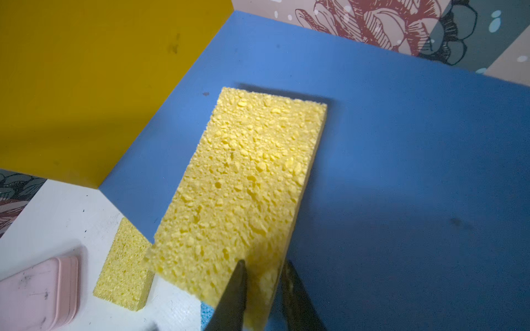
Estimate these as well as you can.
Question: Suppose the image were accidentally flipped left-to-right. On which side of centre would the pink case seen at (47, 284) then be, left or right?
Options: right | left
Answer: right

Question: If the camera were level and pointing due north, would the pink case seen at (47, 284) be toward the west or east?
Options: west | east
Answer: west

